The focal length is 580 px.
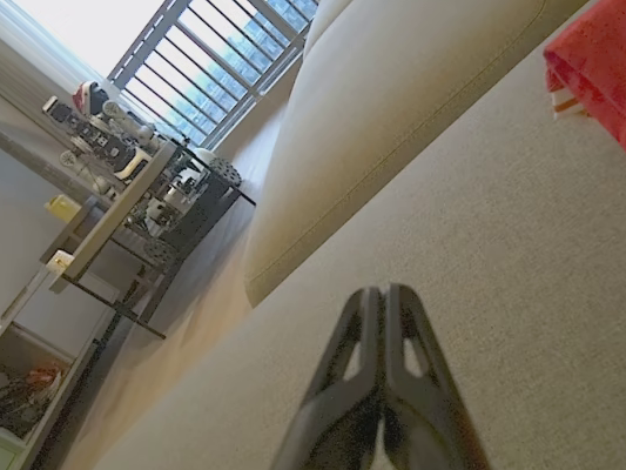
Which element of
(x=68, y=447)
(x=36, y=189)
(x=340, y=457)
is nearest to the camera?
(x=340, y=457)

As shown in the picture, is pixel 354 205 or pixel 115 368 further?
pixel 115 368

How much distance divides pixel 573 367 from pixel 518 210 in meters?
0.101

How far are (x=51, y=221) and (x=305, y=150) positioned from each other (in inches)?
124.43

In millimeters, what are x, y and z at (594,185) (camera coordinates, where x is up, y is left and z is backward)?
(23, -126, -249)

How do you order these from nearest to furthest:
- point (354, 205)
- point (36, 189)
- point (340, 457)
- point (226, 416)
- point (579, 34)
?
1. point (340, 457)
2. point (579, 34)
3. point (226, 416)
4. point (354, 205)
5. point (36, 189)

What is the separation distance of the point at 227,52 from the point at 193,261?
1.831m

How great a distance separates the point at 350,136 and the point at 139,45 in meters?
3.832

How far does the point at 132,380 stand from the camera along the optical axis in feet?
7.803

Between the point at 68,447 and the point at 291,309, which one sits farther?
the point at 68,447

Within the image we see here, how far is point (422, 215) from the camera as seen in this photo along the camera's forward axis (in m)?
0.366

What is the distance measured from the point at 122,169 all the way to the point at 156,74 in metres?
1.378

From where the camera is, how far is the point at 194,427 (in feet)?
1.499

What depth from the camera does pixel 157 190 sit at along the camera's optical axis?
10.997ft

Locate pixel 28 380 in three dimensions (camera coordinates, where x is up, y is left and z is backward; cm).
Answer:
(-65.0, 125.9, -269.8)

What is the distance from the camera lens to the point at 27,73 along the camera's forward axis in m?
4.076

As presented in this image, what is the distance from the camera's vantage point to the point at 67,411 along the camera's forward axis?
116.70 inches

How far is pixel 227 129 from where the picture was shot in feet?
14.347

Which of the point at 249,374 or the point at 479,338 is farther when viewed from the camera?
the point at 249,374

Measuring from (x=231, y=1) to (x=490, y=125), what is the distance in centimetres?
390.8

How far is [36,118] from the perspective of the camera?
404.7cm

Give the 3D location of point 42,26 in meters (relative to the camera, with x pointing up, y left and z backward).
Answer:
(1.422, 1.832, -4.194)

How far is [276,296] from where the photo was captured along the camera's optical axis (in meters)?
0.516
